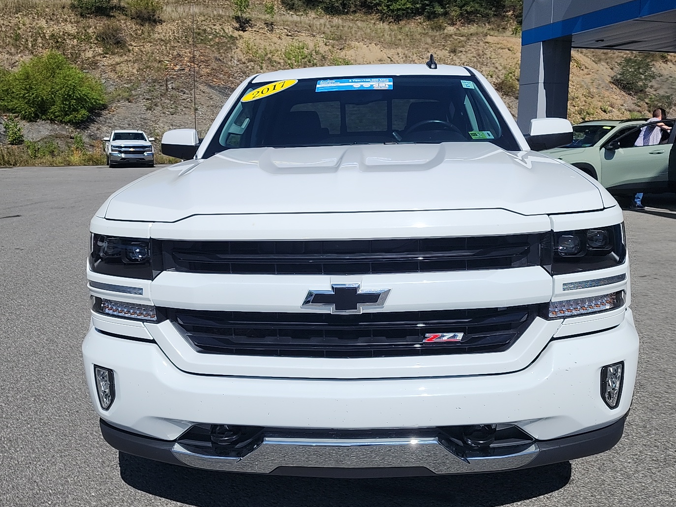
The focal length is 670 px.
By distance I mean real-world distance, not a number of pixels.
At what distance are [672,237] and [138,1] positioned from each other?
4945cm

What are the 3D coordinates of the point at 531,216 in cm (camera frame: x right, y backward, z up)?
(63, -221, 12)

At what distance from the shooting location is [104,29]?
1884 inches

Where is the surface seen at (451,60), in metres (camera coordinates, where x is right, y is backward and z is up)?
(8.53, -50.06, 14.48)

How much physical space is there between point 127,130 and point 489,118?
27575 millimetres

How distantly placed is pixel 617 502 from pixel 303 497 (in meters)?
1.24

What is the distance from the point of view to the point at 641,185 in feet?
40.8

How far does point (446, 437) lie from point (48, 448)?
199cm

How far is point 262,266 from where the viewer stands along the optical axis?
87.8 inches

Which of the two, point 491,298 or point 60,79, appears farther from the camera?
point 60,79

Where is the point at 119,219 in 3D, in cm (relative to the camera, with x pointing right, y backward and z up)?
(-78, -240, 12)

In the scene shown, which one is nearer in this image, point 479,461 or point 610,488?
point 479,461

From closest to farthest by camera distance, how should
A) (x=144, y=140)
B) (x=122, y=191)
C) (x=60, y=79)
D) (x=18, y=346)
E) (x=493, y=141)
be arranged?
1. (x=122, y=191)
2. (x=493, y=141)
3. (x=18, y=346)
4. (x=144, y=140)
5. (x=60, y=79)

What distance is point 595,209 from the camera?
91.6 inches

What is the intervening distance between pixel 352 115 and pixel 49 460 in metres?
2.39

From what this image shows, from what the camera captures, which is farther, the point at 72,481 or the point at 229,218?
the point at 72,481

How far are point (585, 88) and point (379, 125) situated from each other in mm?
49804

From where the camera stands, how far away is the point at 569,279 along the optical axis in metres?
2.23

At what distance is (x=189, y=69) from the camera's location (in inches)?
1750

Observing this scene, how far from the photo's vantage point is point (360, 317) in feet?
7.20

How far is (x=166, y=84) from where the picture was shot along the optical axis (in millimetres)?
42773

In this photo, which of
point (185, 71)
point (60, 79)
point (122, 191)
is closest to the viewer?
point (122, 191)

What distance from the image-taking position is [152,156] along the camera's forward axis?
2812cm
